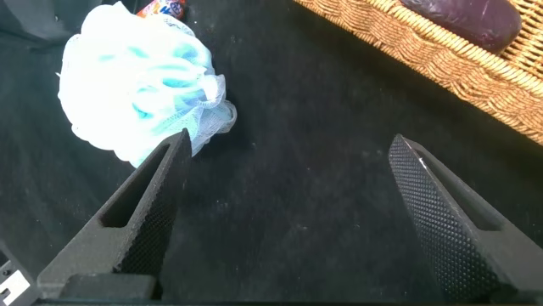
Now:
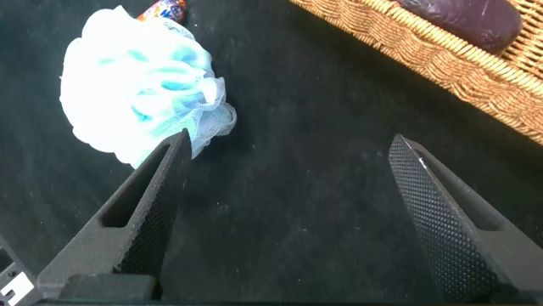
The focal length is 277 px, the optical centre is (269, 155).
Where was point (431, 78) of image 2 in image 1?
[431, 77]
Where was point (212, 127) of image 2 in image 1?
[213, 125]
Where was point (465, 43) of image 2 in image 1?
[466, 42]
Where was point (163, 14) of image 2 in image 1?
[162, 10]
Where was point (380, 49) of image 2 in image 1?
[380, 48]
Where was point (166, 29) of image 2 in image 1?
[166, 25]
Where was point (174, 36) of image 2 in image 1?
[174, 32]
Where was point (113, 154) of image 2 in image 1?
[112, 151]
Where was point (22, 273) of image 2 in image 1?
[18, 271]
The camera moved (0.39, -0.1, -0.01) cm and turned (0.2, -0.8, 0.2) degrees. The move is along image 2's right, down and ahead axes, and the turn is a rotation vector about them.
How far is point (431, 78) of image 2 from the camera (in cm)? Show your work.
Match in image 1: (431, 77)
Lens distortion: small
Without the rotation = (431, 77) rotated by (-0.2, 0.8, -0.2) degrees = (436, 77)
Parallax in x = 436 − 431 = 5 px, too small to triangulate
Estimated depth ≈ 23.9 cm
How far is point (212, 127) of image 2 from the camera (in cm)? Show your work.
Match in image 1: (213, 125)
Lens distortion: small
Without the rotation = (213, 125) rotated by (-0.2, 0.8, -0.2) degrees = (217, 126)
Parallax in x = 217 − 212 = 5 px, too small to triangulate
Estimated depth ≈ 25.0 cm
